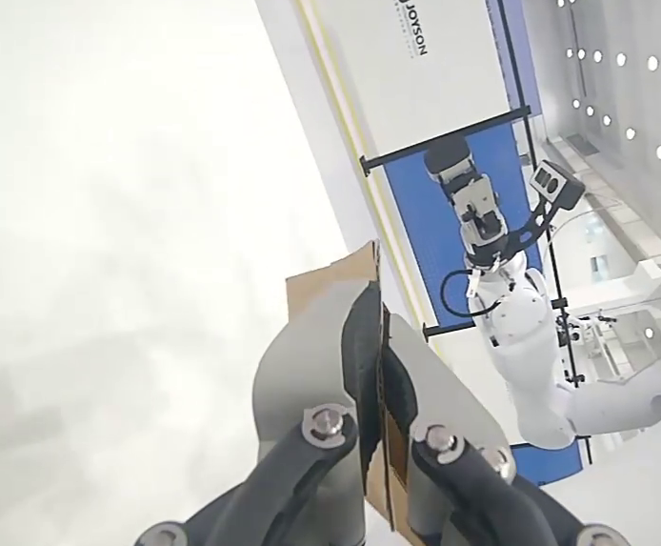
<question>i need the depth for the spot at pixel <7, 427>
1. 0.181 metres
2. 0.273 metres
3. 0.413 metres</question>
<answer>2.</answer>
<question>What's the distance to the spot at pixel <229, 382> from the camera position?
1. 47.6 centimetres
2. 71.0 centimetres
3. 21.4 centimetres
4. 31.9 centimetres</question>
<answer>1.</answer>
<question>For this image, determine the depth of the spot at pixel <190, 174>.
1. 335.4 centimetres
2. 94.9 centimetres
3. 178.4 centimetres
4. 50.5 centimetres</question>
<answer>4.</answer>
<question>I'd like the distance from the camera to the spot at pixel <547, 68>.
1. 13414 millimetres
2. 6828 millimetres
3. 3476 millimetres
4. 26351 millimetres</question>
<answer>2.</answer>
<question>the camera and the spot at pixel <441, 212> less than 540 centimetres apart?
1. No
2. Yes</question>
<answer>2.</answer>
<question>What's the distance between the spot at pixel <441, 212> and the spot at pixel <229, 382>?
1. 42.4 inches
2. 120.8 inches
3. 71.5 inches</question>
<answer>2.</answer>
